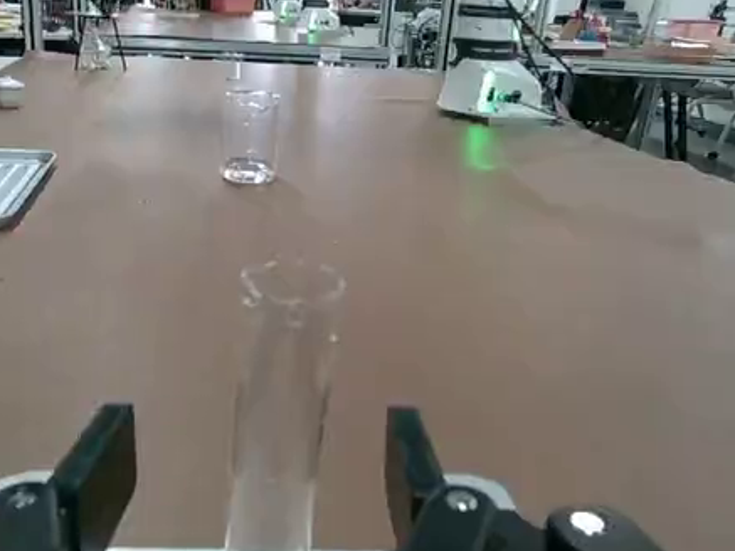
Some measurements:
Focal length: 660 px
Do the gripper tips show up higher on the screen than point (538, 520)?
yes
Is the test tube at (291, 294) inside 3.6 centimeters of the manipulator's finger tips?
no
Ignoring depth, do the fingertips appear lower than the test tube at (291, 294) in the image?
yes
